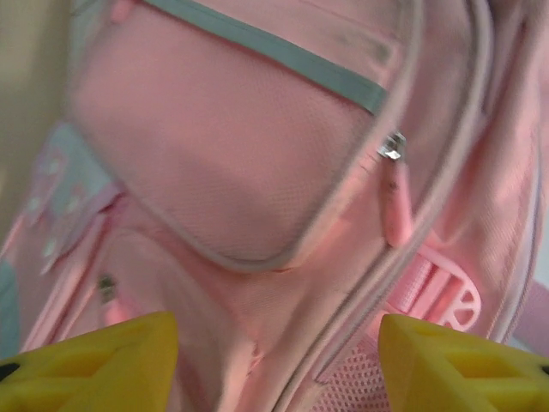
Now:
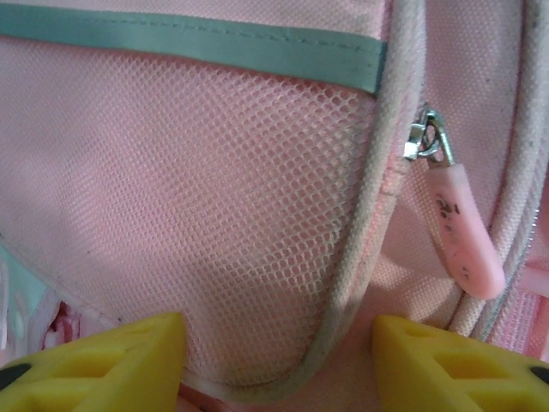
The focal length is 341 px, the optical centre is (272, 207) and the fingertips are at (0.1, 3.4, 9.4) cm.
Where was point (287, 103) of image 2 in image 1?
[323, 104]
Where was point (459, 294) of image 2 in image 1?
[384, 246]
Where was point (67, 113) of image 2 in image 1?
[183, 66]
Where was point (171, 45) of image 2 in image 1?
[274, 54]
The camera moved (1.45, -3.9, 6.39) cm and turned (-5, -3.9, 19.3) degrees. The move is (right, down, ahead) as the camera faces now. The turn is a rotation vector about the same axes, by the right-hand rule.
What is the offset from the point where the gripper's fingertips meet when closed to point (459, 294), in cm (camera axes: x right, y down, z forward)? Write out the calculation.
Same point in image 1: (384, 246)
Lens distortion: small
Without the rotation = (384, 246) rotated by (5, 3.9, -19.3) degrees = (412, 173)
Disparity in y = 173 - 294 = -121 px
Pixels from centre = 173 - 207 = -34 px
Depth = (focal length · move down - pixels from centre · move ahead) / disparity = (341 · (-3.9) - (-34) · 6.39) / (-121) = (-1329.9 - (-217.26)) / (-121) = -1112.64 / (-121) = 9.2 cm
Right of the camera = (x - centre x) · depth / focal length = (459 - 272) · 9.2 / 341 = 5.0 cm
Down from the camera = (y - centre y) · depth / focal length = (294 - 207) · 9.2 / 341 = 2.3 cm
Offset = (right, down, depth) - fingertips = (5.0, 2.3, 9.2) - (0.1, 3.4, 9.4) = (4.9, -1.1, -0.2) cm
Would the fingertips close on that exact spot? maybe
